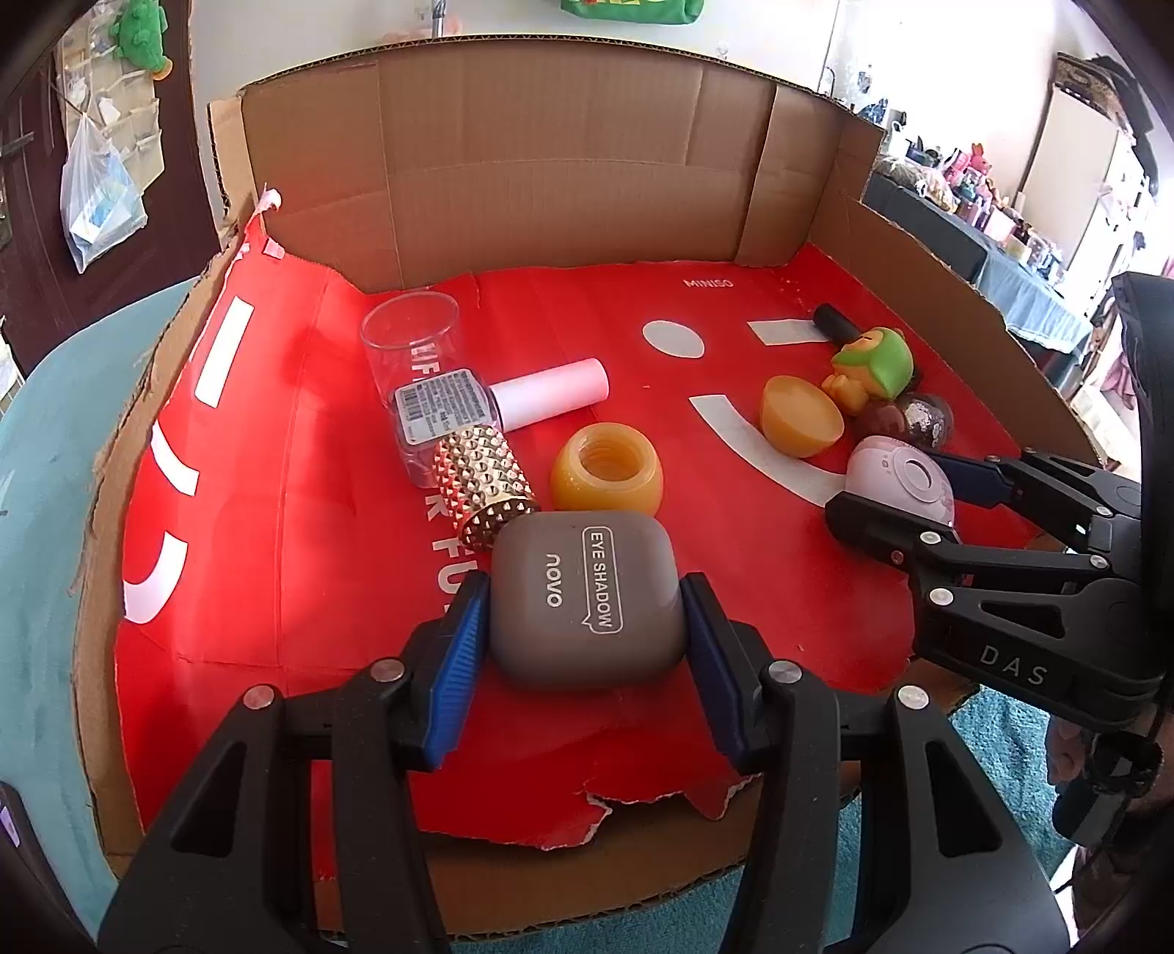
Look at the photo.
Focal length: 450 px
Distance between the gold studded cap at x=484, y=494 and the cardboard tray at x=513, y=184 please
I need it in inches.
6.7 in
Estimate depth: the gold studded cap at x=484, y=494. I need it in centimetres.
12.3 cm
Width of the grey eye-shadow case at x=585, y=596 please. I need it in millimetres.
47 mm
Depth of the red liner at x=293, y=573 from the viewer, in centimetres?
10.9 cm
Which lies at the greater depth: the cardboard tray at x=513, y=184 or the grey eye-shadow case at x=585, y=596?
The cardboard tray
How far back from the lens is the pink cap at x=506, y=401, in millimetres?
150 mm
